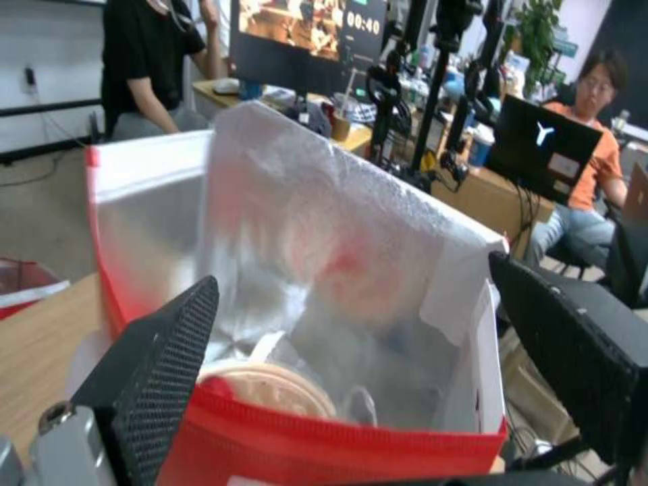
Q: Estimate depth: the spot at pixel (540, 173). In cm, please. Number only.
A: 130.6
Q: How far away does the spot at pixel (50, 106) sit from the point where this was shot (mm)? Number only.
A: 2329
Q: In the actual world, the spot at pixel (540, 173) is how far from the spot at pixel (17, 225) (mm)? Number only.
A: 2476
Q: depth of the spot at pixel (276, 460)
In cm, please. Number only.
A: 13.4
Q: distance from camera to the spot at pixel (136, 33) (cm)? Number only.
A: 151.1
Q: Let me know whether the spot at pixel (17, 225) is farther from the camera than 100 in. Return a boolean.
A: false
